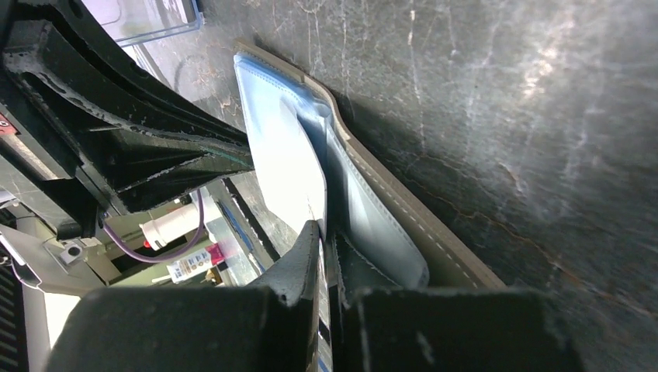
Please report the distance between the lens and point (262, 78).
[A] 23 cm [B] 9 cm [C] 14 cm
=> [C] 14 cm
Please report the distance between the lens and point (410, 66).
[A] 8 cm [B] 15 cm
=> [A] 8 cm
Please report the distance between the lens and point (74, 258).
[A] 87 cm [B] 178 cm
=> [A] 87 cm
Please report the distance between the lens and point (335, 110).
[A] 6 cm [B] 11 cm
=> [B] 11 cm
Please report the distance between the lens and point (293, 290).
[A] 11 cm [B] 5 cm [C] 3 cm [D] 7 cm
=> [D] 7 cm
